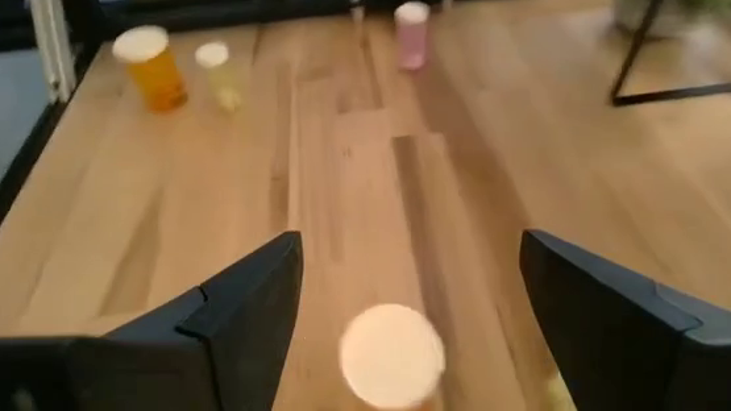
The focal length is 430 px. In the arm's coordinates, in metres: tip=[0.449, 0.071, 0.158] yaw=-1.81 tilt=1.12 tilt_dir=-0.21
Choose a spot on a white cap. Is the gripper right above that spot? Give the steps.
White cap: pixel (390, 343)
Spot straight below the gripper: (419, 379)
Offset right in the picture ≈ -0.012 m
Offset up in the picture ≈ 0.016 m
Picture right, in the arm's axes = (cos(yaw), sin(yaw)) = (cos(-1.81), sin(-1.81)) = (-0.237, -0.972)
Picture up, in the arm's axes = (-sin(yaw), cos(yaw)) = (0.972, -0.237)
Move = offset right × picture right + offset up × picture up = -0.012 × (-0.237, -0.972) + 0.016 × (0.972, -0.237) = (0.018, 0.008) m
New position = tip + move = (0.449, 0.071) + (0.018, 0.008) = (0.467, 0.079) m
Distance to move = √(0.018² + 0.008²) = 0.01970 m
Lined up (within 0.02 m)? 0.01970 < 0.02, so yes
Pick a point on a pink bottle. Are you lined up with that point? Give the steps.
Pink bottle: pixel (414, 11)
Spot straight below the gripper: (419, 379)
Offset right in the picture ≈ 0.016 m
Offset up in the picture ≈ 0.318 m
Picture right, in the arm's axes = (cos(yaw), sin(yaw)) = (cos(-1.81), sin(-1.81)) = (-0.237, -0.972)
Picture up, in the arm's axes = (-sin(yaw), cos(yaw)) = (0.972, -0.237)
Move = offset right × picture right + offset up × picture up = 0.016 × (-0.237, -0.972) + 0.318 × (0.972, -0.237) = (0.305, -0.091) m
New position = tip + move = (0.449, 0.071) + (0.305, -0.091) = (0.754, -0.020) m
Distance to move = √(0.305² + (-0.091)²) = 0.318 m
Lined up (within 0.02 m)? 0.318 ≥ 0.02, so no
